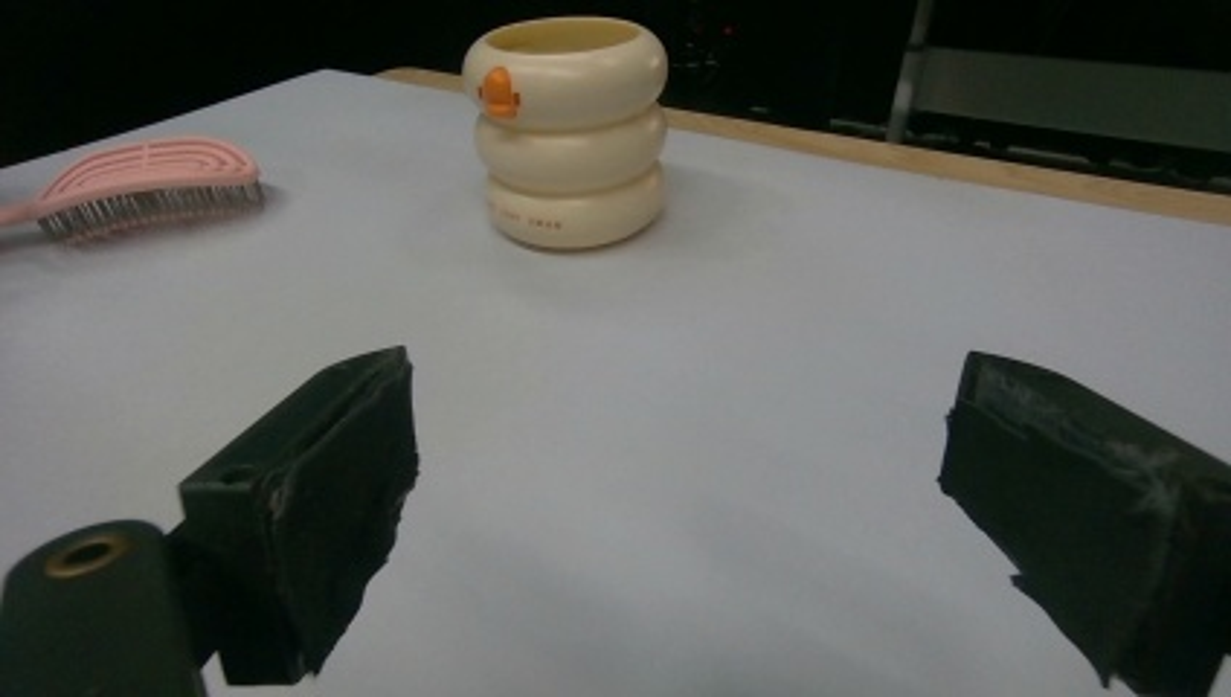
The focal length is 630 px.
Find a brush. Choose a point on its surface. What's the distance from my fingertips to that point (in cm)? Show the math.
Where the fingertips would meet: at (664, 384), depth ≈ 11.2 cm
Brush: at (146, 175), depth ≈ 36.7 cm
Ahead = object depth - fingertip depth = 36.7 - 11.2 = 25.5 cm
Right of the fingertips ≈ -28.3 cm
Down from the fingertips ≈ -10.7 cm
Distance = sqrt(ahead^2 + right^2 + down^2) = sqrt(25.5^2 + (-28.3)^2 + (-10.7)^2) = 39.6 cm
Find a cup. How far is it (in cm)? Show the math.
Pixel: (570, 132)
Edges: (477, 135), (663, 135)
Size in the image = 663 - 477 = 186 px
Physical size ≈ 9.3 cm
Depth = focal length * physical size / size in the image = 630 * 9.3 / 186 = 31.5 cm
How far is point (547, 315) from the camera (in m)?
0.294
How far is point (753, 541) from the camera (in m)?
0.196
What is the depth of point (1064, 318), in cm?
27.6
